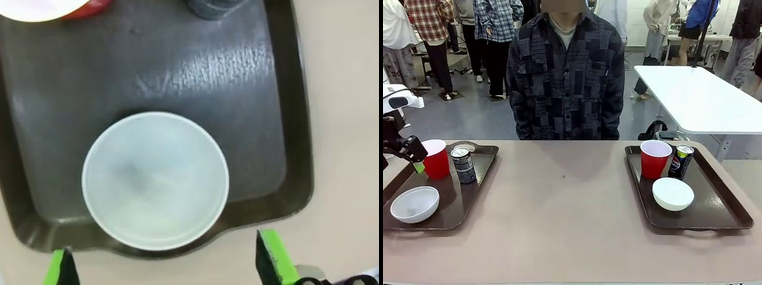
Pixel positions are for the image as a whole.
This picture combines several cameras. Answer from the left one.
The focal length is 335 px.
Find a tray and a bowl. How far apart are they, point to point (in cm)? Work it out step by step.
Tray: at (224, 90), depth ≈ 29.8 cm
Bowl: at (155, 180), depth ≈ 30.1 cm
Difference in the image plane ≈ 10.2 cm
Depth difference = 30.1 - 29.8 = 0.3 cm
Distance = √(difference in the image plane² + depth difference²) = √(10.2² + 0.3²) = 10.2 cm
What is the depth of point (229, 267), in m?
0.340
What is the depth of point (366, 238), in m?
0.351
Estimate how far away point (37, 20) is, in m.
0.177
